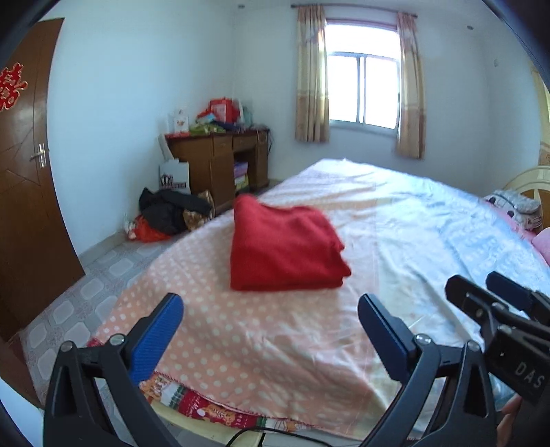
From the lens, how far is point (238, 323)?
9.15 inches

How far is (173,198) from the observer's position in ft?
4.841

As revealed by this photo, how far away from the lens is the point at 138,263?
118.8 cm

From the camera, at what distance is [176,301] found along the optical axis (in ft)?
0.314

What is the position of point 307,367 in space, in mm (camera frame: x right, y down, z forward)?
(40, 138, 185)

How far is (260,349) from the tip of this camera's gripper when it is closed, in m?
0.118

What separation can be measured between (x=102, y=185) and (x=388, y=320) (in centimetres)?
172.9

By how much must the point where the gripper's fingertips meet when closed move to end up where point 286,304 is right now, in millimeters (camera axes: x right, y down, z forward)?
(23, 55, 128)

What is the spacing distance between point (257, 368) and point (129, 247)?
1.552 metres

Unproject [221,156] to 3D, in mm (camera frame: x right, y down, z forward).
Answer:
(-386, -639, 1615)

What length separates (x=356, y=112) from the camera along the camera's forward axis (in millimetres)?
1863

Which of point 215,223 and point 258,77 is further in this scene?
point 258,77

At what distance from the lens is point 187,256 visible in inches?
13.32

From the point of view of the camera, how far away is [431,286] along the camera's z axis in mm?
266

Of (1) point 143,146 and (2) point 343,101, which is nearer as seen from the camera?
(1) point 143,146

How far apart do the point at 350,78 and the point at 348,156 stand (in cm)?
93.1

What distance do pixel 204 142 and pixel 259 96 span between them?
1.185 metres

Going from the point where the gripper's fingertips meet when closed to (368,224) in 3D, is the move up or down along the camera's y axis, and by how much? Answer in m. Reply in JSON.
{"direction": "up", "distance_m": 0.061}

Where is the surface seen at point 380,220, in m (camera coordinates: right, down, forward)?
(0.305, -0.039, 0.515)

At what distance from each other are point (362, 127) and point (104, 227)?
2565 millimetres

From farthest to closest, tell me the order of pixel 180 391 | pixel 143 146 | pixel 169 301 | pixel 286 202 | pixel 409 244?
pixel 143 146, pixel 286 202, pixel 409 244, pixel 180 391, pixel 169 301

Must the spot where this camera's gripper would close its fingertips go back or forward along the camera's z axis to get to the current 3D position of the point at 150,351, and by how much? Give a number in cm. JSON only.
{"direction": "back", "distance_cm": 6.5}

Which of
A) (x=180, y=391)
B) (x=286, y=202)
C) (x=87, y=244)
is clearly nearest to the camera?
(x=180, y=391)

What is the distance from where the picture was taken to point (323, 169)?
1093 millimetres

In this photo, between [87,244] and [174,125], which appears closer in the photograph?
[87,244]

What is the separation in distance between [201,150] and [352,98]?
1.685 metres

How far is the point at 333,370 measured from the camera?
0.578 feet
